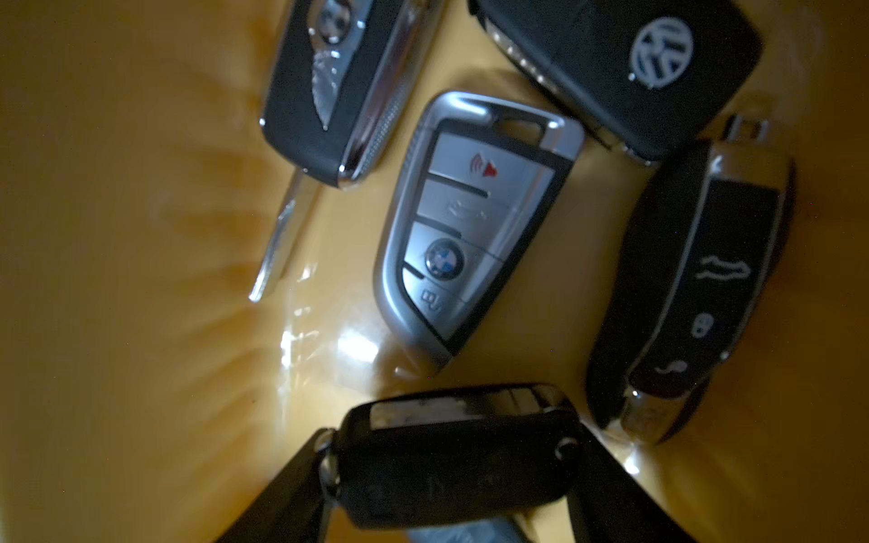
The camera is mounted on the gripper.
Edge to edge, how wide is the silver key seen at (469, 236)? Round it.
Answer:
4 cm
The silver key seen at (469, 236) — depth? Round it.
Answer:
8 cm
